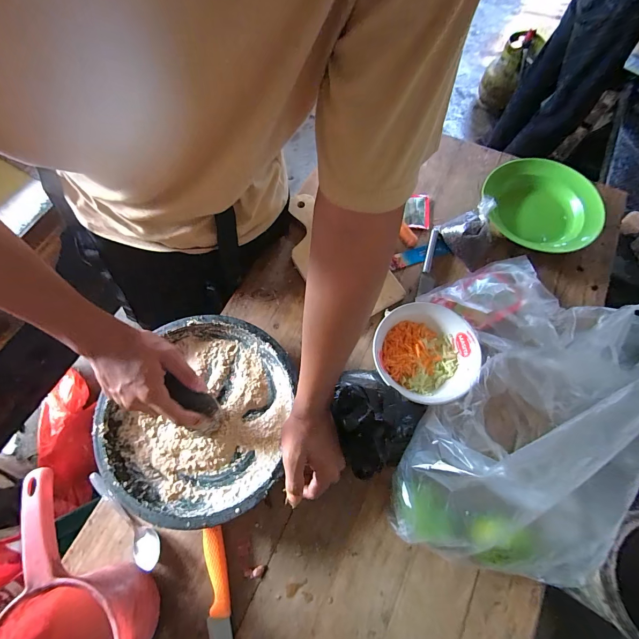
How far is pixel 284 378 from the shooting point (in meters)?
0.475

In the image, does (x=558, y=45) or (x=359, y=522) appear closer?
(x=359, y=522)

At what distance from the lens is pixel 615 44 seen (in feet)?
3.396

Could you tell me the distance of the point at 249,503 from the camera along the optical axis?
400 mm

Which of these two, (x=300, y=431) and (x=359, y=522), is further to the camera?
(x=359, y=522)

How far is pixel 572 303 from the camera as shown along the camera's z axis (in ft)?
1.916

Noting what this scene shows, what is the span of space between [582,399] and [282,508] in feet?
1.442

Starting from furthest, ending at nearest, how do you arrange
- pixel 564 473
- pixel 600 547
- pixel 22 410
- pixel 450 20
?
1. pixel 22 410
2. pixel 600 547
3. pixel 564 473
4. pixel 450 20

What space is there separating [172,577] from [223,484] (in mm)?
142

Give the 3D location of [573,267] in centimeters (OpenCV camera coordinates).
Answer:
(47.2, -9.2, 61.8)

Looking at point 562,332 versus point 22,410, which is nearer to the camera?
point 562,332

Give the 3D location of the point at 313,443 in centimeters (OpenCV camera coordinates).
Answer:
(-0.9, 15.5, 38.6)

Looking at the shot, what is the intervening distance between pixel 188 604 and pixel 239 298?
451 mm

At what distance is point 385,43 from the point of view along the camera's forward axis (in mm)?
193

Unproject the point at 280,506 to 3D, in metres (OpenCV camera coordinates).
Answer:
(-0.059, 0.275, 0.450)

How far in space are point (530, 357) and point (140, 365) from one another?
513 millimetres

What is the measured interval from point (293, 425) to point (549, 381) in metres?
0.356

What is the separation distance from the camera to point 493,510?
35.2cm

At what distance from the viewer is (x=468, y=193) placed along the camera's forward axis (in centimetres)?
68.2

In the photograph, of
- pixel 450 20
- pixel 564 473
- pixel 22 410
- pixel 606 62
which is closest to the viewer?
pixel 450 20

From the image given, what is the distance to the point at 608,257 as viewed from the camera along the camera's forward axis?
0.607 meters

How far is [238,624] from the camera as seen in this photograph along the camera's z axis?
38.8cm

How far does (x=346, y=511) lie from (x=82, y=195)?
56.2 cm
